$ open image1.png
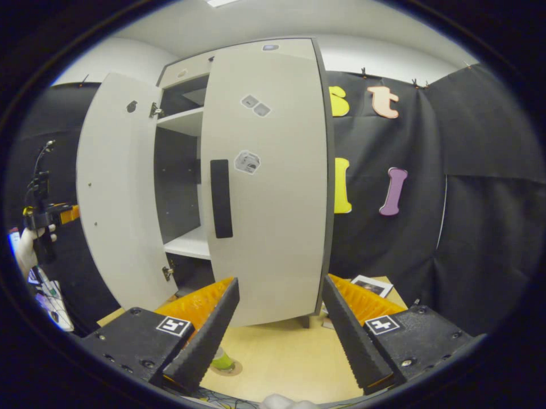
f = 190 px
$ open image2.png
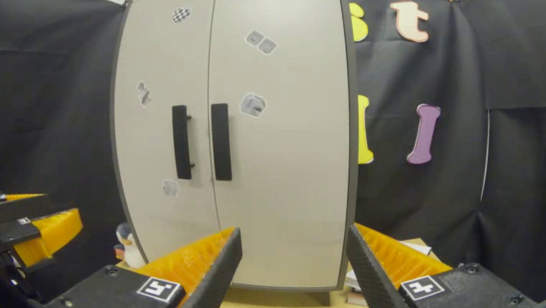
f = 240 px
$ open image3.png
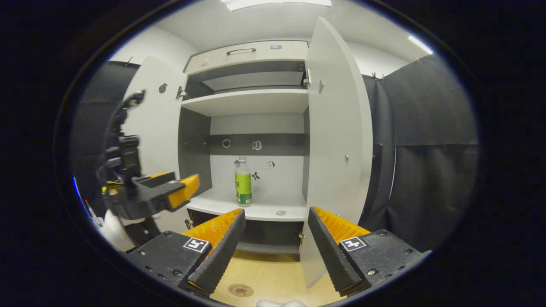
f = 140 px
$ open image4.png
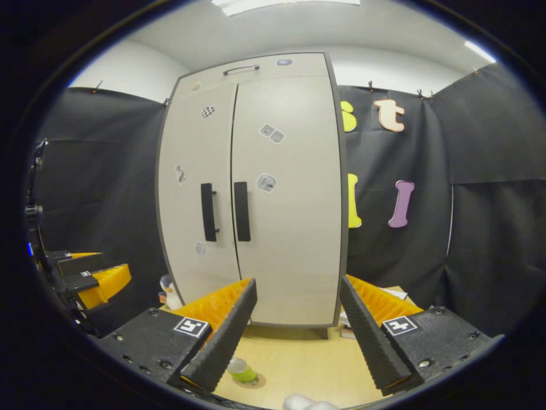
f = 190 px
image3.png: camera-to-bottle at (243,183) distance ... 48.8 cm
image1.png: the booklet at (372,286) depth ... 58.7 cm
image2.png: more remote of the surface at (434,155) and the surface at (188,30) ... The surface at (434,155)
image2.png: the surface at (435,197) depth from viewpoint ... 88.9 cm
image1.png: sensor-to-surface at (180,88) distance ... 42.6 cm
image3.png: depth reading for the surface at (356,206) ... 13.3 cm
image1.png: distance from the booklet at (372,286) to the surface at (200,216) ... 80.8 cm
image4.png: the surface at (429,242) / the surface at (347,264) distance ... 55.3 cm
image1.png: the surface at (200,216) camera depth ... 75.8 cm
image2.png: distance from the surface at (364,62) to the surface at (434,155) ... 57.0 cm
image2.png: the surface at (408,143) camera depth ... 86.7 cm
